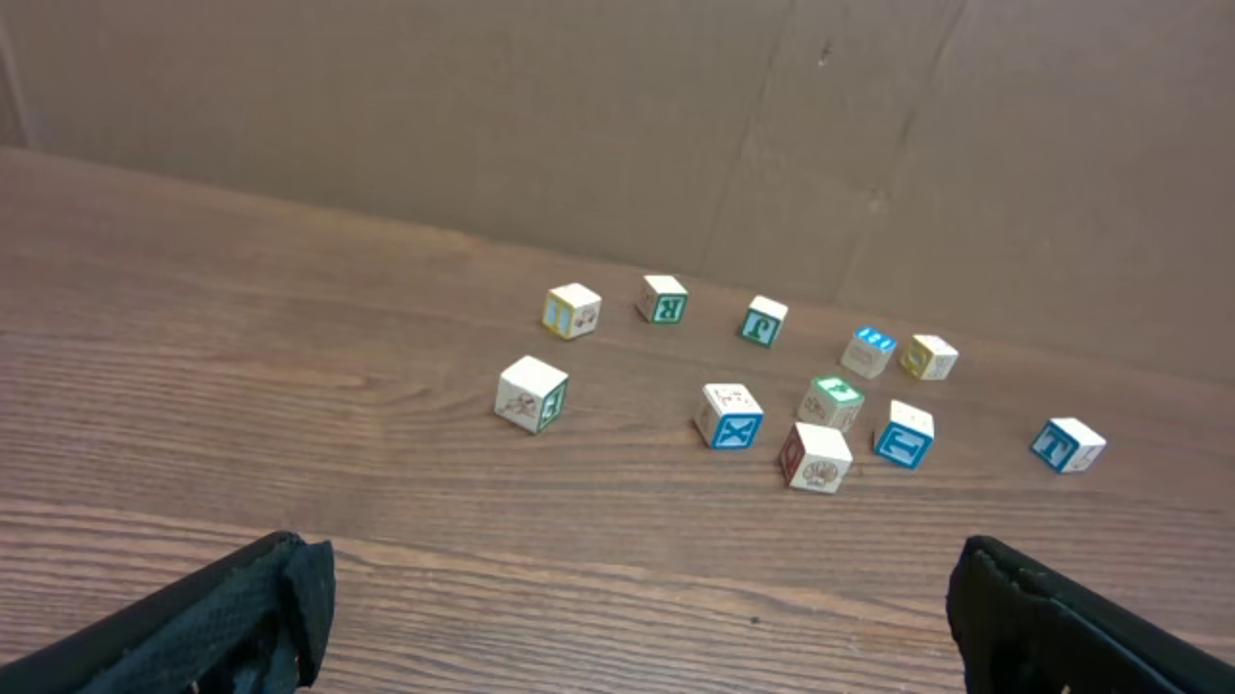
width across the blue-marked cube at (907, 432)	3 cm
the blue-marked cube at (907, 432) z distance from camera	42 cm
